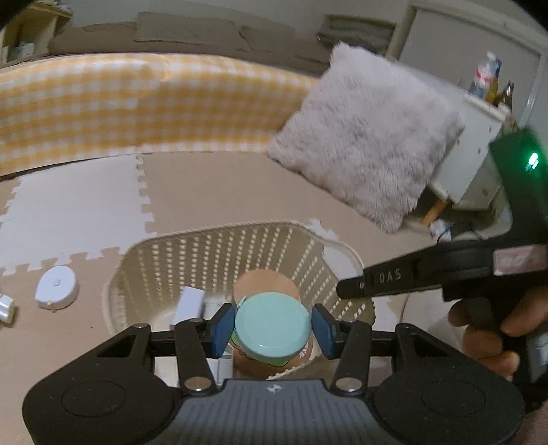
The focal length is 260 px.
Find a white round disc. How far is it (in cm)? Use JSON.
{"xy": [57, 287], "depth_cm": 20.6}
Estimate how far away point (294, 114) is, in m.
0.579
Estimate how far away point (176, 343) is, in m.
0.083
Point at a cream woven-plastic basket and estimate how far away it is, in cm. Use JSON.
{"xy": [219, 246], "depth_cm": 23.9}
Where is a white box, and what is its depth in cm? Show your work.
Location: (189, 303)
Opposite edges: (176, 305), (202, 314)
Apparent size = √((202 − 176)² + (314 − 305)²) = 28 px
Physical size ≈ 2.5 cm
Distance = focal length × physical size ÷ apparent size = 260 × 2.5 ÷ 28 = 23.2 cm
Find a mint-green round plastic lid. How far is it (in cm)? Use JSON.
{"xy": [273, 325], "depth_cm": 14.1}
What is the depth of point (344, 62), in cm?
47.3
